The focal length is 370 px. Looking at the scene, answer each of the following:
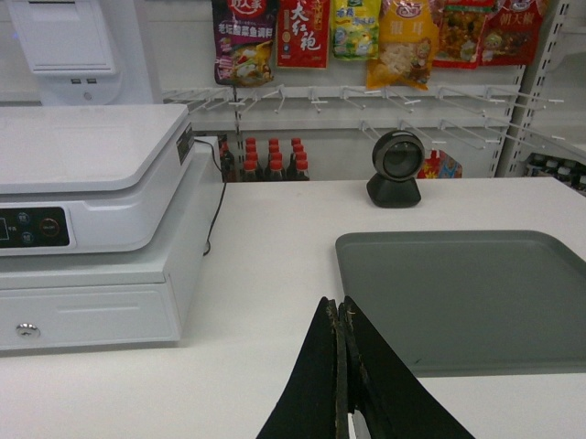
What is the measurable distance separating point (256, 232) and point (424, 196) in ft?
1.113

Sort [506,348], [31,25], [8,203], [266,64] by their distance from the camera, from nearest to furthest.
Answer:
[8,203] < [506,348] < [31,25] < [266,64]

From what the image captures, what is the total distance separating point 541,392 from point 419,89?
927 millimetres

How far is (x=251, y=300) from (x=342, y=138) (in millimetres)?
836

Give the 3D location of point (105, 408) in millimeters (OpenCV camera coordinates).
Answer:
(-180, 167, 332)

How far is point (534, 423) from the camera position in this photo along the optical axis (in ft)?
1.077

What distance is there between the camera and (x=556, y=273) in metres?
0.508

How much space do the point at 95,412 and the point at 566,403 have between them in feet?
1.420

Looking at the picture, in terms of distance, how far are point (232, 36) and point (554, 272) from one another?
916 mm

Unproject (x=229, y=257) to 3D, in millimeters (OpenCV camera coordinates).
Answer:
(-109, 46, 538)

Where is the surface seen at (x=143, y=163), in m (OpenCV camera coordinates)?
(-0.151, -0.059, 0.345)

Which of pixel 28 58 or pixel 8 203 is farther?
pixel 28 58

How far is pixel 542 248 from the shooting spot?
562 mm

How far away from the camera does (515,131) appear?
1219 millimetres

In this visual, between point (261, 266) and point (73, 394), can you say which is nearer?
point (73, 394)

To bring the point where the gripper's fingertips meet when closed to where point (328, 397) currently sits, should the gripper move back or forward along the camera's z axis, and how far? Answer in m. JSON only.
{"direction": "back", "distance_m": 0.033}

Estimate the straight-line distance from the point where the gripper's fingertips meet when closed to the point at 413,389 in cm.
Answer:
3.5

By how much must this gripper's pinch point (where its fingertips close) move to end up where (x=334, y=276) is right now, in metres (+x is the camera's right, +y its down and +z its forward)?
(0.033, 0.047, 0.404)

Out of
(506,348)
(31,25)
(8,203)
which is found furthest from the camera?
(31,25)

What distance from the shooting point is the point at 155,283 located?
34.3 cm

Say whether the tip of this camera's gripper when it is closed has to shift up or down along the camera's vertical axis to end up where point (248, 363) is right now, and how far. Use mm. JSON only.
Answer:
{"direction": "down", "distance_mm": 119}

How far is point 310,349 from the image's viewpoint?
0.077 meters

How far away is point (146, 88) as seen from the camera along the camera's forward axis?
0.605m

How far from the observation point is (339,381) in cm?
8.0

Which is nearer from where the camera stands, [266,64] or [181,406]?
[181,406]

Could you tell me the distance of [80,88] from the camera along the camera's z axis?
0.567 meters

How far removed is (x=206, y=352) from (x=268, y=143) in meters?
0.819
